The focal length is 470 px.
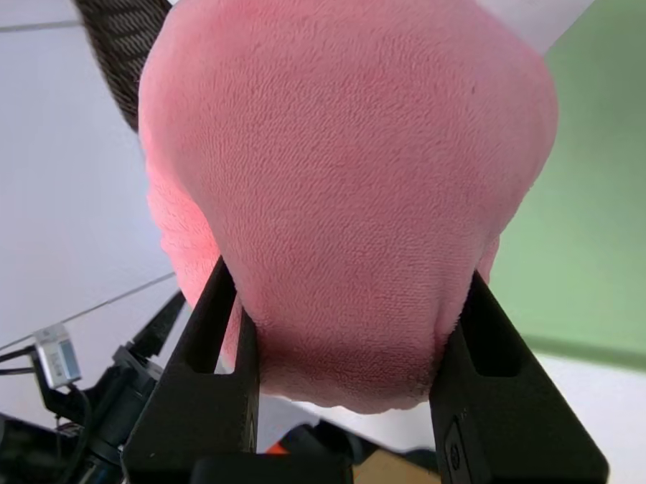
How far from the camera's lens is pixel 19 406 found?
0.599m

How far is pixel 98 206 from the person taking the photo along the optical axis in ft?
2.208

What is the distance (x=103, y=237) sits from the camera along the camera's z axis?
0.677m

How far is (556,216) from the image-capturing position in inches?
11.75

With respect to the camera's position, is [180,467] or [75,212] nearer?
[180,467]

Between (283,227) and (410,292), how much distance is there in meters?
0.025

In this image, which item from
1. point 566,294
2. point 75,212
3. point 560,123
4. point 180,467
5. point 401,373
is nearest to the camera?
point 180,467

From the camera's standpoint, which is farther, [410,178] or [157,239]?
[157,239]

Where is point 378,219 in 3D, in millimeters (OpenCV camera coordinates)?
(9, -4, 79)

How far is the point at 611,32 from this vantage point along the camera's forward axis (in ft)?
0.813

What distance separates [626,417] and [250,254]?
327 millimetres

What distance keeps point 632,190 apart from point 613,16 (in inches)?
3.59

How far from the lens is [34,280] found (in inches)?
24.14

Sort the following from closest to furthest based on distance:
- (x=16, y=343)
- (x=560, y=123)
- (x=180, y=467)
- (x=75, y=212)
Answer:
(x=180, y=467), (x=560, y=123), (x=16, y=343), (x=75, y=212)

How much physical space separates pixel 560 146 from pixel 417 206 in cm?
24.5

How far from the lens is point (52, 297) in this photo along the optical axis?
629 mm

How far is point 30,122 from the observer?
613mm

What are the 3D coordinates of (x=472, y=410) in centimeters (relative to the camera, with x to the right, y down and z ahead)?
(2.2, 2.5, 7.1)

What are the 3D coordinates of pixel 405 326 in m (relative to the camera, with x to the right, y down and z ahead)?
(0.015, 0.015, 0.085)

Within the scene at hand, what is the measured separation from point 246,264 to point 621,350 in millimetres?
296

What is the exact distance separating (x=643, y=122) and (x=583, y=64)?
44 millimetres

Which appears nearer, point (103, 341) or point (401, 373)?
point (401, 373)

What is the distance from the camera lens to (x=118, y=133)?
69.5cm
